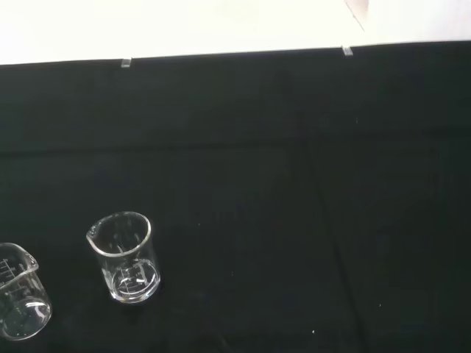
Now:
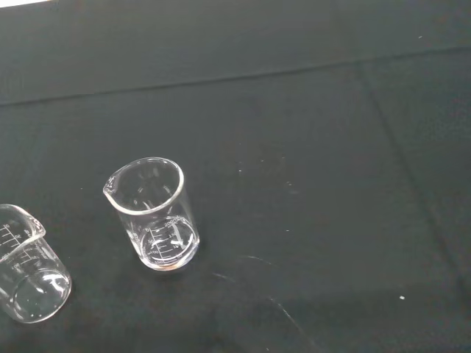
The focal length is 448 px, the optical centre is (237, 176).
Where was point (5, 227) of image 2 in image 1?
[4, 261]
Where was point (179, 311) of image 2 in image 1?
[138, 337]
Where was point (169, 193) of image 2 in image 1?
[138, 240]
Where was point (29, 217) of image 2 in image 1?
[26, 253]
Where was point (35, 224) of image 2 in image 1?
[30, 259]
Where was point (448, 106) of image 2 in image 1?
[370, 180]
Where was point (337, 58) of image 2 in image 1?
[287, 133]
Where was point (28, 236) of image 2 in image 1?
[22, 269]
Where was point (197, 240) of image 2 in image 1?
[158, 279]
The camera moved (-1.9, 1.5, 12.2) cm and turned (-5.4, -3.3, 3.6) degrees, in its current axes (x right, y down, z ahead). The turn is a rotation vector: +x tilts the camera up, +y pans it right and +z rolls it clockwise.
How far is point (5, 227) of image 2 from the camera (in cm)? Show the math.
Same point in image 1: (4, 261)
Lens distortion: small
With the camera's turn undone = (4, 261) rotated by (5.4, 3.3, -3.6) degrees = (43, 229)
Disparity in x = 43 - 5 = 38 px
Pixels from centre = 43 - 237 = -194 px
Depth = (focal length * move right - pixels from centre * move ahead) / disparity = (448 * (-1.9) - (-194) * 12.2) / 38 = (-851.2 - (-2366.8)) / 38 = 1515.6 / 38 = 39.9 cm
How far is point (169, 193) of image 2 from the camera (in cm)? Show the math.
Same point in image 1: (138, 240)
Lens distortion: small
With the camera's turn undone = (138, 240) rotated by (5.4, 3.3, -3.6) degrees = (168, 202)
Disparity in y = 202 - 193 = 9 px, too small to triangulate
Estimated depth: about 42.1 cm
